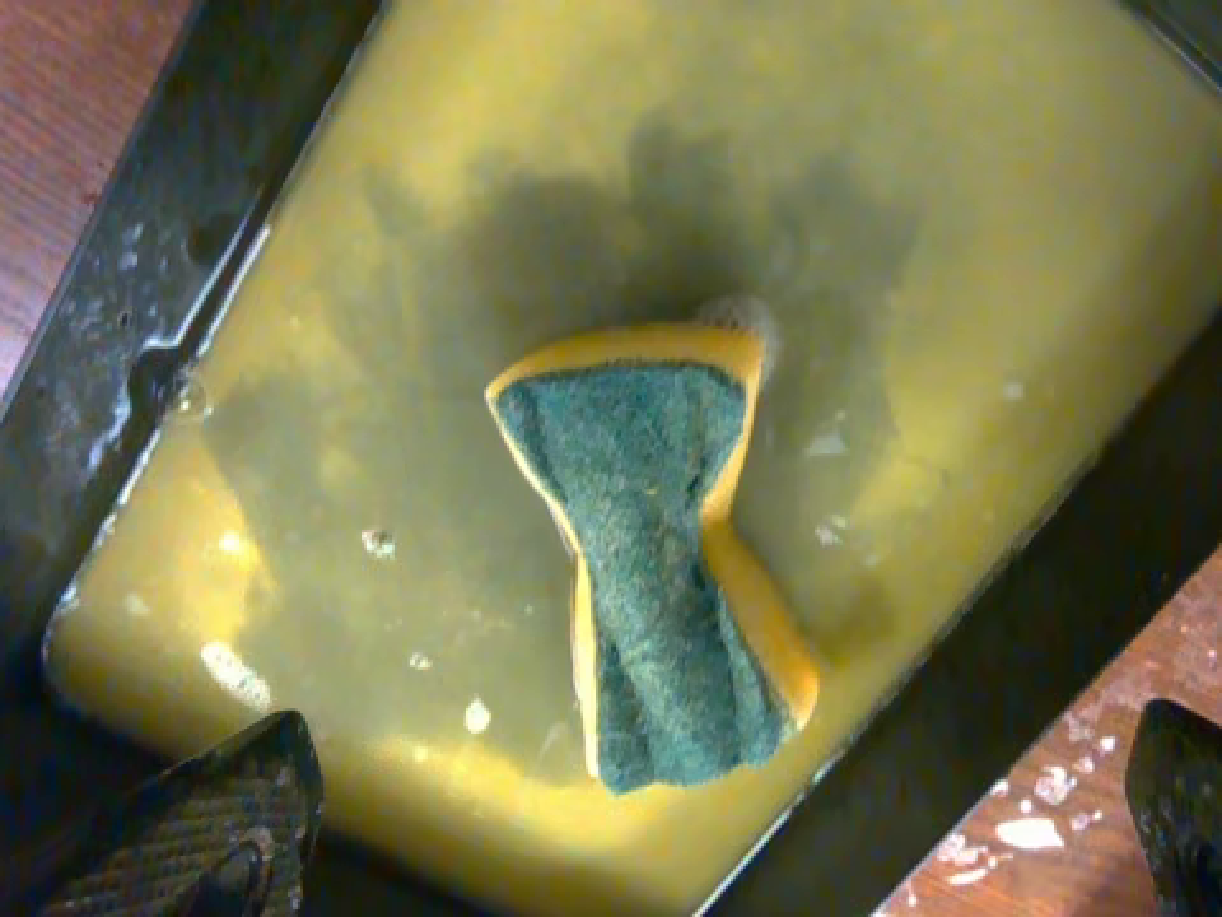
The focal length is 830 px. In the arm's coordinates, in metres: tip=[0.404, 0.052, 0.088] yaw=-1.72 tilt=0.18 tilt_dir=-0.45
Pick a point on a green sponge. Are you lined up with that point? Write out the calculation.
Green sponge: at (622, 408)
Where the gripper would land: (706, 541)
Gap right in the image: about -0.015 m
Gap up in the image: about 0.026 m
Image right, in the arm's axes = (cos(yaw), sin(yaw)) = (cos(-1.72), sin(-1.72)) = (-0.149, -0.989)
Image up, in the arm's axes = (-sin(yaw), cos(yaw)) = (0.989, -0.149)
Move = gap right * image right + gap up * image up = -0.015 * (-0.149, -0.989) + 0.026 * (0.989, -0.149) = (0.028, 0.011) m
Goal = tip + move = (0.404, 0.052) + (0.028, 0.011) = (0.432, 0.063) m
Distance to move = sqrt(0.028^2 + 0.011^2) = 0.030 m
Lined up (within 0.02 m)? 0.030 >= 0.02, so no
